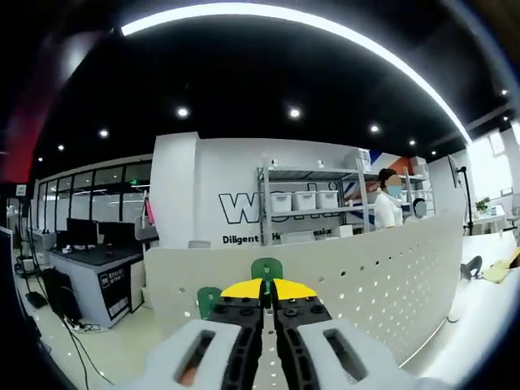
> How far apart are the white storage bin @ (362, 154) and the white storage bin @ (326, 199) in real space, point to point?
About 47.6 in.
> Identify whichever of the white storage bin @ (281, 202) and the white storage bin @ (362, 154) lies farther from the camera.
The white storage bin @ (362, 154).
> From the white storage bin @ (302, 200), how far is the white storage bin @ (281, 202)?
About 11.1 in.
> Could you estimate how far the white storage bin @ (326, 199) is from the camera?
About 86.3 in.
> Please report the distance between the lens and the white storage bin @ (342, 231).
About 89.7 in.
